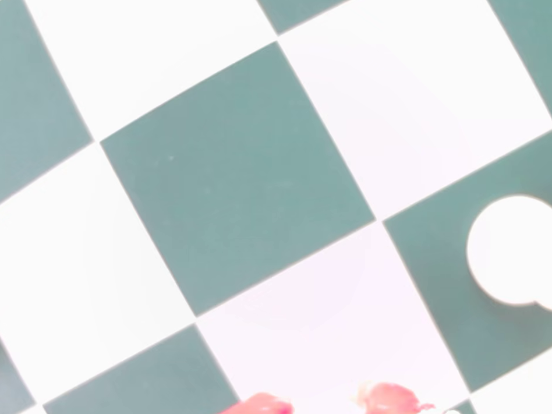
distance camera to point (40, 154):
12.7 cm
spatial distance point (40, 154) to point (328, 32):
5.7 cm
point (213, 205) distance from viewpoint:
12.5 cm
